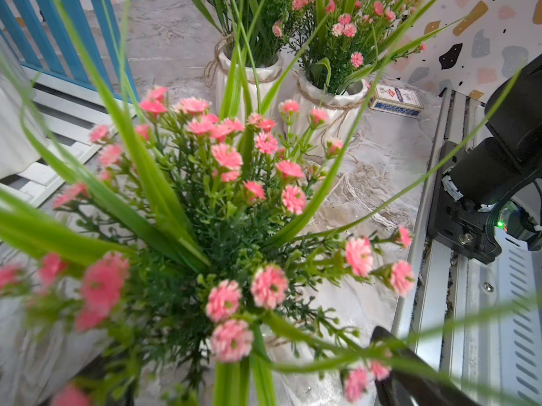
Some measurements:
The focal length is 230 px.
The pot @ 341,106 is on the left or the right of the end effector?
right

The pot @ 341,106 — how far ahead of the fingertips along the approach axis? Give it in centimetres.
22.4

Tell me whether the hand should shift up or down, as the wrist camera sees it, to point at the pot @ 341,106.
up

